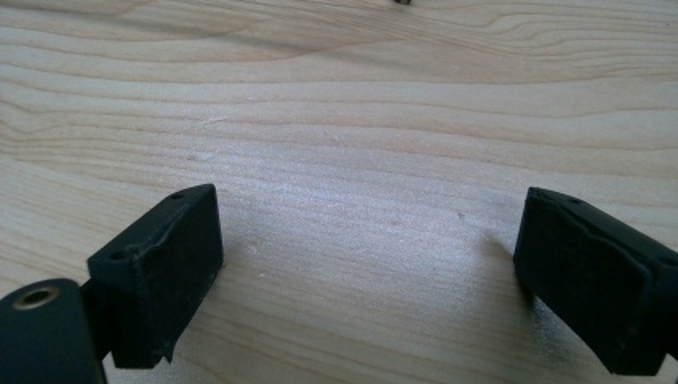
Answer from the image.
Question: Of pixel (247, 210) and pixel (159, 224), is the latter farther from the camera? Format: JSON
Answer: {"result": false}

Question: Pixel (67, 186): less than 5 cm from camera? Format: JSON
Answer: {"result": false}

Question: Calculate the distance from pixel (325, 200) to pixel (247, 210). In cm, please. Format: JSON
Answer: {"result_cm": 2.4}

